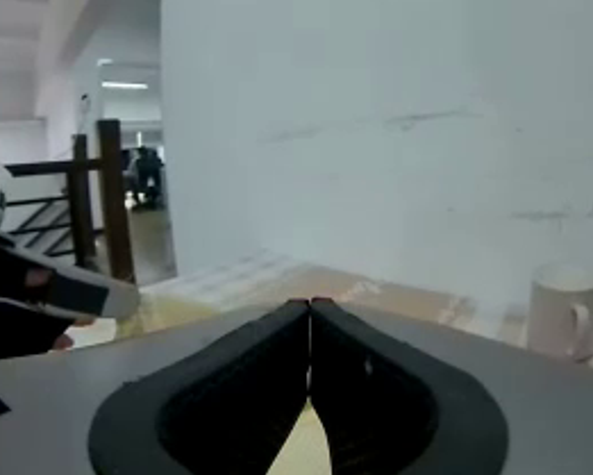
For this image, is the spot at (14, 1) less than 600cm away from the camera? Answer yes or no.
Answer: yes
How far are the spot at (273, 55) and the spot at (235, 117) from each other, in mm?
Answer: Somewhere around 211mm.
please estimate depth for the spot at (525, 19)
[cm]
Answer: 34.0cm or so.
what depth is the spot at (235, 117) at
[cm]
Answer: About 84.4cm from the camera.
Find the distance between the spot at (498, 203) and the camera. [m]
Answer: Somewhere near 0.450m.
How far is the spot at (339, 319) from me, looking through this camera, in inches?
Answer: 4.2in.
